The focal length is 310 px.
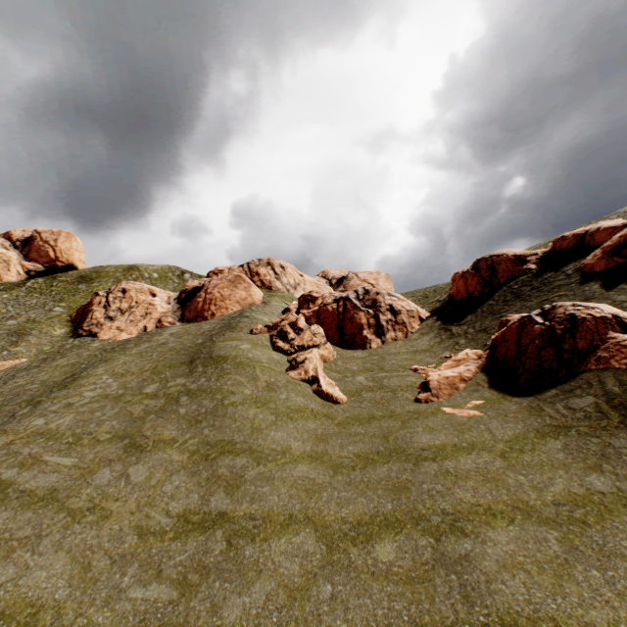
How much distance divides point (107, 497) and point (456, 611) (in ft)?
38.0

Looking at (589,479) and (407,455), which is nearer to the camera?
(589,479)

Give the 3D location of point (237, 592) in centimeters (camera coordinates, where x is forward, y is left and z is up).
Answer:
(805, 195, -715)

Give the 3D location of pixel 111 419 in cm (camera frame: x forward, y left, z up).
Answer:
(1598, 1031, -542)

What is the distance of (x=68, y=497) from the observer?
1144 centimetres

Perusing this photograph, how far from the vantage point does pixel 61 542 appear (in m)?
9.80

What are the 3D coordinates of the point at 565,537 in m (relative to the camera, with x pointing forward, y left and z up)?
(7.83, -6.30, -5.59)

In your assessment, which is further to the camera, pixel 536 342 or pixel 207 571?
pixel 536 342

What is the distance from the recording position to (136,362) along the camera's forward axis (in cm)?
2302

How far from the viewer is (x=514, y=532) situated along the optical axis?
8.21 meters

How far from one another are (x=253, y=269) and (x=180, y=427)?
151 feet

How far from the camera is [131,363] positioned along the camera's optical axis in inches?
900

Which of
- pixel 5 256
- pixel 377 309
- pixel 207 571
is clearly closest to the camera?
pixel 207 571

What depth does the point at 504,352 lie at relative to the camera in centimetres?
1717

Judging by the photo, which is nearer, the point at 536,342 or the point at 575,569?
the point at 575,569

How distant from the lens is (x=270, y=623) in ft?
23.9

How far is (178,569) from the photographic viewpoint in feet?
29.3

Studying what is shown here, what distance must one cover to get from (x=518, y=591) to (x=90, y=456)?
15.5m

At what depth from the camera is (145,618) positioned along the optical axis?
7.80m

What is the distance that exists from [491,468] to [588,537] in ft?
9.88

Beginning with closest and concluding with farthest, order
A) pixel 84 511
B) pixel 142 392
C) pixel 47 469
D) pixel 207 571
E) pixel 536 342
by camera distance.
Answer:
1. pixel 207 571
2. pixel 84 511
3. pixel 47 469
4. pixel 536 342
5. pixel 142 392

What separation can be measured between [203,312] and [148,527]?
80.2 ft

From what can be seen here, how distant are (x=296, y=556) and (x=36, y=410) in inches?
693
